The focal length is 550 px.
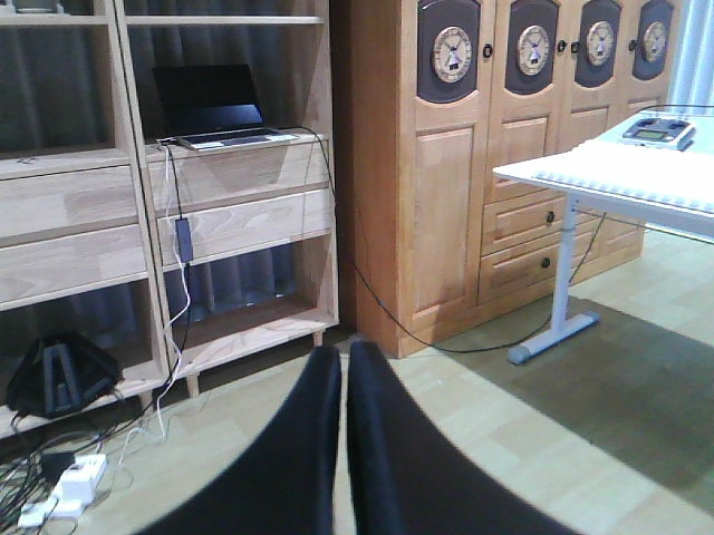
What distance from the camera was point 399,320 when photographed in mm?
1865

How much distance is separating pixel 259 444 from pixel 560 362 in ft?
6.466

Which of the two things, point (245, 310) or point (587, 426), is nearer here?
point (587, 426)

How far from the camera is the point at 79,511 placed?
4.299 ft

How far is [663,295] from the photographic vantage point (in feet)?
7.662

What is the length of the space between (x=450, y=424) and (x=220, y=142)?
1024mm

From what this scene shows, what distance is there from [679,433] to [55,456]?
5.407ft

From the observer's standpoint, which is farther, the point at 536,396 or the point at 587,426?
the point at 536,396

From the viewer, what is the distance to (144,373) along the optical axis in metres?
1.652

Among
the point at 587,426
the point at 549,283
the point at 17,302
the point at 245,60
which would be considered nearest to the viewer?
the point at 17,302

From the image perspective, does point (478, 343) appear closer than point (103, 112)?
No

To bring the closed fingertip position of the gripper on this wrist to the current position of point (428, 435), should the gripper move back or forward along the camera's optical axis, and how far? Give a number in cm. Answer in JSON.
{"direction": "back", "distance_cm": 3.9}

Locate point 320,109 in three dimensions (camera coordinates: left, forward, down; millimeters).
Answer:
(76, 1714, -418)

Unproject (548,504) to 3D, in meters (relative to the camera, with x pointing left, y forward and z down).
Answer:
(-0.471, 1.296, 0.605)

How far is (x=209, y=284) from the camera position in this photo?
2.020 metres

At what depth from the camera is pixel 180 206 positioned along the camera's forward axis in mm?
1507

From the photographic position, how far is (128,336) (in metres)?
1.881

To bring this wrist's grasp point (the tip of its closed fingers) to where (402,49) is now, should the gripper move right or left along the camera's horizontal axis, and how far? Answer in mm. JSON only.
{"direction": "right", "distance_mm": 159}

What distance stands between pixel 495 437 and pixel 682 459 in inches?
18.03

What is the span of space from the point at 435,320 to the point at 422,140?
0.657 m

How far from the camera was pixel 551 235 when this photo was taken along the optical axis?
2.263m

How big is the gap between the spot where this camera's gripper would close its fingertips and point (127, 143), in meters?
1.414

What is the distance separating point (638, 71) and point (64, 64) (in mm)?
2142

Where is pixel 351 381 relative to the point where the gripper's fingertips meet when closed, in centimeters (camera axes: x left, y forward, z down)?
(-0.1, -2.0, -0.5)

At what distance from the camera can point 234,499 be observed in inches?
2.55

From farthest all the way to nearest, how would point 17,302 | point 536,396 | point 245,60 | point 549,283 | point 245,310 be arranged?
point 549,283
point 245,310
point 245,60
point 536,396
point 17,302

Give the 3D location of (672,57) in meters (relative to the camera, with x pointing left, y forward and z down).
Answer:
(-1.412, 2.410, -0.810)
